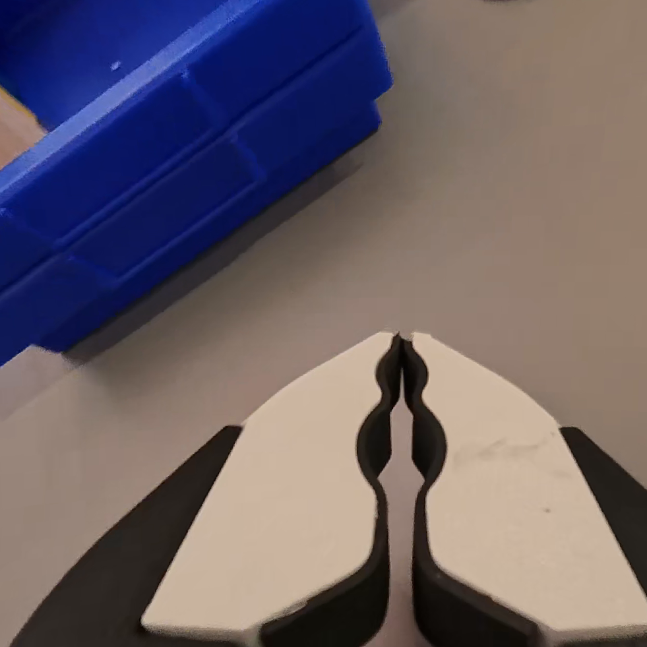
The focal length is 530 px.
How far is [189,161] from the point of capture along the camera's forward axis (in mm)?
211

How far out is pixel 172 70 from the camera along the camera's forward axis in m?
0.189

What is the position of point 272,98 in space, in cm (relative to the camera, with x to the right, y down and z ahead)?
(-1.5, -7.9, 20.6)

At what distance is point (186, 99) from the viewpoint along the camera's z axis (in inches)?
7.70

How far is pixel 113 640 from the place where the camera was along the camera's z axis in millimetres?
62

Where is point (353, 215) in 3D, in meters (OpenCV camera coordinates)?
(0.015, -0.044, 0.232)

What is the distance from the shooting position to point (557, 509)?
0.234ft

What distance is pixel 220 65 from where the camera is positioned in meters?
0.192

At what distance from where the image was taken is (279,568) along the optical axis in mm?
68

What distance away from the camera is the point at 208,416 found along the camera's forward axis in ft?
0.704

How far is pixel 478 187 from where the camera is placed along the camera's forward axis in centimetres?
20.8
